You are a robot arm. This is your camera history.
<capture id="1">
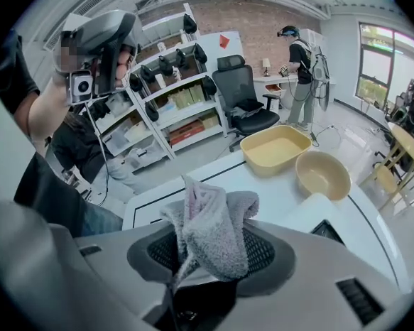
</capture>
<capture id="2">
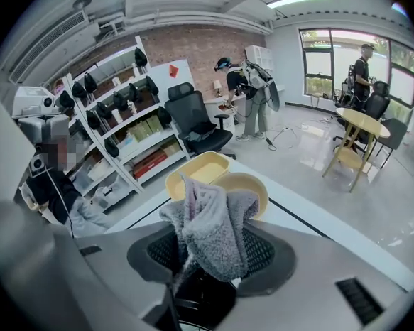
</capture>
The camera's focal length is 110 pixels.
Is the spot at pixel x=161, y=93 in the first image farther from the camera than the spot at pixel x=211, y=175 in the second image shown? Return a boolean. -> True
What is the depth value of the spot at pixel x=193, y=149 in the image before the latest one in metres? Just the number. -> 1.89
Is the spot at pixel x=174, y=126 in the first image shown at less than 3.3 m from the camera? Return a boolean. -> True
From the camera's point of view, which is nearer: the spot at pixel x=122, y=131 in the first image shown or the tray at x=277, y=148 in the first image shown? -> tray at x=277, y=148 in the first image shown
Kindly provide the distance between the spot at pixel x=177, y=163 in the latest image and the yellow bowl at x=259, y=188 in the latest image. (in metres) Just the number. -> 1.92
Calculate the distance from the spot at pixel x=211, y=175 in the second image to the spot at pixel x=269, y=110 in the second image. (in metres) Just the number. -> 3.33
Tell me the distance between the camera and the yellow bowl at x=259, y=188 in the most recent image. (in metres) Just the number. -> 0.20
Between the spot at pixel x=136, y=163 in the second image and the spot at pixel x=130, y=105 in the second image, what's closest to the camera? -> spot at pixel x=130, y=105 in the second image
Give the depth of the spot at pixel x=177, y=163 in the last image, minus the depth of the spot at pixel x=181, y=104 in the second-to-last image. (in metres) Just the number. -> 0.41
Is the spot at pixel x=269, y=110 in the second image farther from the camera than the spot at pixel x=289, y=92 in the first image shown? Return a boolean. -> True
